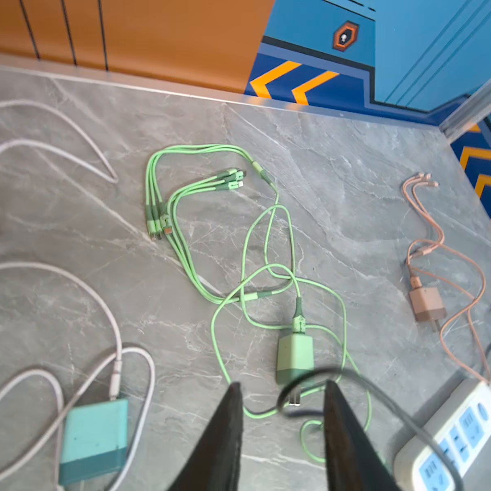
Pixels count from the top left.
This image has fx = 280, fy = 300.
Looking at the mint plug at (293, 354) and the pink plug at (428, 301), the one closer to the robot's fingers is the mint plug.
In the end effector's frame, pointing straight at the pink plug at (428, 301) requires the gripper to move down.
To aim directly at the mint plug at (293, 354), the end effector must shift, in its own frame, down.
